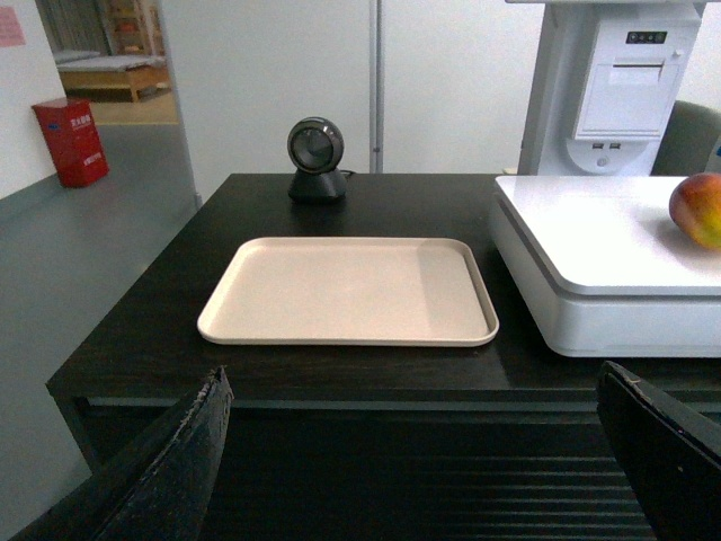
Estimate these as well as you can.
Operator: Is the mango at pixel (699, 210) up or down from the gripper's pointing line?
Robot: down
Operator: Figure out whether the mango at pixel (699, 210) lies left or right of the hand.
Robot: right
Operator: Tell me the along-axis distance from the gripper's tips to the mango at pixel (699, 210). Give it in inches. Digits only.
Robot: 12.1
